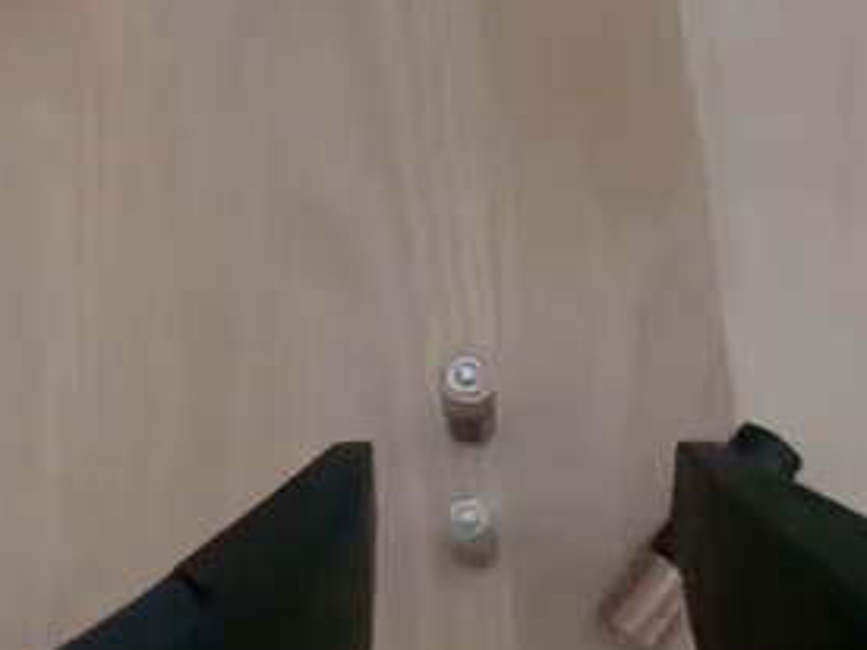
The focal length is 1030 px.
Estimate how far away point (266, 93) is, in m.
0.235
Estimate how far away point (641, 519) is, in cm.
20.1
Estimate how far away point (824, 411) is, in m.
0.205
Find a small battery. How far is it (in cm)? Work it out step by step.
Pixel: (465, 380)
Opposite edges: (460, 351), (475, 442)
Span in the image = √((475 − 460)² + (442 − 351)²) = 92 px
Actual span ≈ 1.9 cm
Distance = focal length × actual span / span in the image = 1030 × 1.9 / 92 = 21.3 cm
